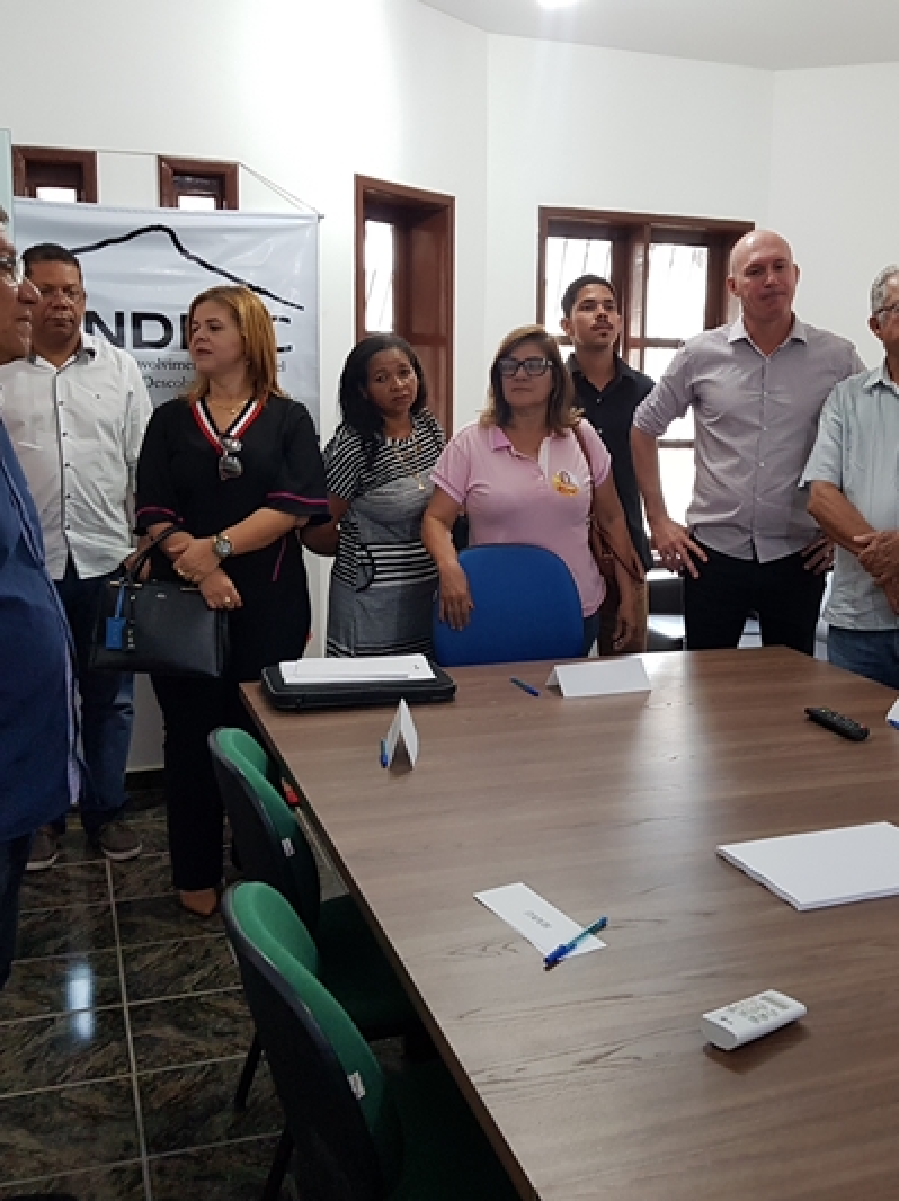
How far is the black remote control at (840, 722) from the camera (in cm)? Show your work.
Edge pixels: (805, 707), (867, 738)
Real size parallel to the image plane ≈ 13.3 cm
Size in the image = √((867 - 805)² + (738 - 707)²) = 69 px
Focal length ≈ 1140 px
Depth = focal length × real size / size in the image = 1140 × 13.3 / 69 = 219.7 cm
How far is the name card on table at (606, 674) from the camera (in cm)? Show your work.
Edge pixels: (548, 682), (647, 672)
Real size parallel to the image plane ≈ 21.7 cm
Size in the image = √((647 - 548)² + (682 - 672)²) = 100 px
Depth = focal length × real size / size in the image = 1140 × 21.7 / 100 = 247.4 cm
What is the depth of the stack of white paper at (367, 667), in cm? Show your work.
Edge pixels: (280, 673), (430, 666)
Real size parallel to the image plane ≈ 32.2 cm
Size in the image = √((430 - 280)² + (673 - 666)²) = 150 px
Depth = focal length × real size / size in the image = 1140 × 32.2 / 150 = 244.7 cm
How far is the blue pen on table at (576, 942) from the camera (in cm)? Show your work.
Edge pixels: (544, 966), (607, 917)
Real size parallel to the image plane ≈ 9.3 cm
Size in the image = √((607 - 544)² + (966 - 917)²) = 80 px
Depth = focal length × real size / size in the image = 1140 × 9.3 / 80 = 132.5 cm
